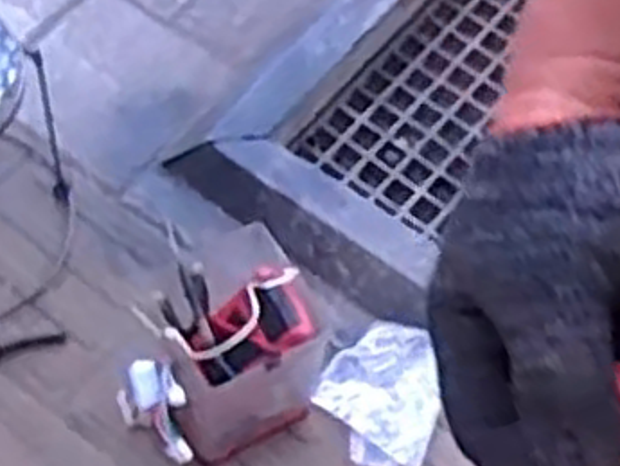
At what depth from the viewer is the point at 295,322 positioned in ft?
3.809

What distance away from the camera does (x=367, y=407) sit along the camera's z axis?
1.322 meters

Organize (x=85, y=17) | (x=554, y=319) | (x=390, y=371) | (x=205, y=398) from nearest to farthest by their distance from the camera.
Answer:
(x=554, y=319) → (x=205, y=398) → (x=390, y=371) → (x=85, y=17)

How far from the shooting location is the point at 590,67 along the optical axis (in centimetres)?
41.9

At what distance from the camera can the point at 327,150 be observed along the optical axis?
1536 mm

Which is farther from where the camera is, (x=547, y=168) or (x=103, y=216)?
(x=103, y=216)

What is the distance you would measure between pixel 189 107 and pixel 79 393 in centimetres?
39.5

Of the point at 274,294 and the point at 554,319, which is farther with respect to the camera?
the point at 274,294

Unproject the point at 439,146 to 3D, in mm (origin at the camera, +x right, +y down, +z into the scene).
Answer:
(160, -108, 1559)

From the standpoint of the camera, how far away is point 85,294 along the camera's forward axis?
135.6 cm

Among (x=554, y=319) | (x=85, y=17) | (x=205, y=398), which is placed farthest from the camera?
(x=85, y=17)

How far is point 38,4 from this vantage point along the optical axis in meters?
1.542

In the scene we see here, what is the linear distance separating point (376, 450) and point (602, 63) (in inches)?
36.37

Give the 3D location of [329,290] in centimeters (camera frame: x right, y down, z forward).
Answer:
(2.1, 6.4, 136.4)

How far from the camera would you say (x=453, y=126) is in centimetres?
158.3

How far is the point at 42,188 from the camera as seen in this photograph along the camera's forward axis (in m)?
1.404

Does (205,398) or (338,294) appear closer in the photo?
(205,398)

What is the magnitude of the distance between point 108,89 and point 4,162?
0.176 meters

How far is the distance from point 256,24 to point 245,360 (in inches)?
22.72

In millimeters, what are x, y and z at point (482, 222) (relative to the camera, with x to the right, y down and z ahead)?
(56, -4, 412)

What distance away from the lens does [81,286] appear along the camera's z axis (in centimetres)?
136.0

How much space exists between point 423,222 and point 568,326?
3.640 ft

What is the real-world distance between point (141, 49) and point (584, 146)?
46.55 inches
